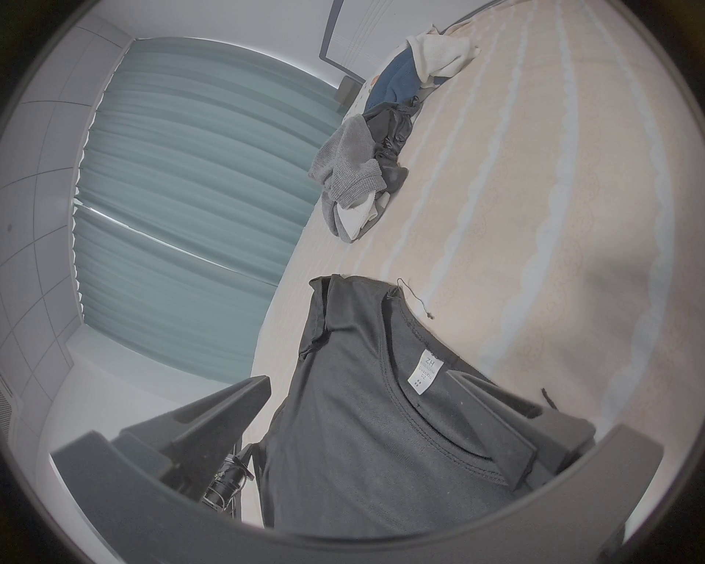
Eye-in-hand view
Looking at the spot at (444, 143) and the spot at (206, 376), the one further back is the spot at (206, 376).
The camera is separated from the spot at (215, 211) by 1.26 m.
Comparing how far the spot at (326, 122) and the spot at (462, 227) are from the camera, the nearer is the spot at (462, 227).
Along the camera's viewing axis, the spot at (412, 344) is 0.16 m out.
